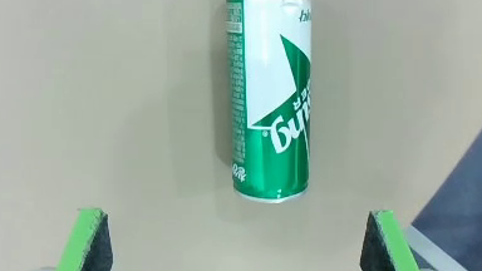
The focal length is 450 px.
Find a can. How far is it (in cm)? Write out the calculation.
Location: (269, 20)
Endpoints: (231, 93), (309, 93)
Apparent size = 309 - 231 = 78 px
Real size ≈ 4.8 cm
Depth = focal length * real size / apparent size = 450 * 4.8 / 78 = 27.7 cm
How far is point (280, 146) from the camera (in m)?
0.278
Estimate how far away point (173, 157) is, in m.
0.313
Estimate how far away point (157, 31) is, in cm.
28.9
